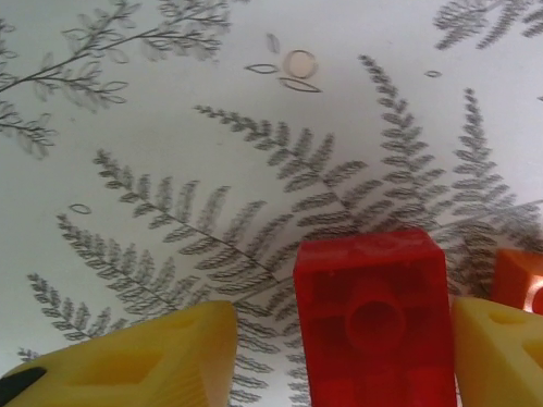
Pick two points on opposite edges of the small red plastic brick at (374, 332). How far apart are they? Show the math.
Actual size ≈ 3.2 cm
Edges: (302, 340), (451, 324)
Size in the image = sqrt((451 - 302)^2 + (340 - 324)^2) = 150 px
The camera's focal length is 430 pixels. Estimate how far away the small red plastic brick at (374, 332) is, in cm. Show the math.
Distance from the camera = focal length * actual size / size in the image = 430 * 3.2 / 150 = 9.2 cm
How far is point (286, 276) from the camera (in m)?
0.112
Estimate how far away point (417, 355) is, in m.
0.090
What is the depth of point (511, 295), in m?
0.103
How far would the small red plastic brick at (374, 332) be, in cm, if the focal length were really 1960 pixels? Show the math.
Distance from the camera = focal length * actual size / size in the image = 1960 * 3.2 / 150 = 41.8 cm
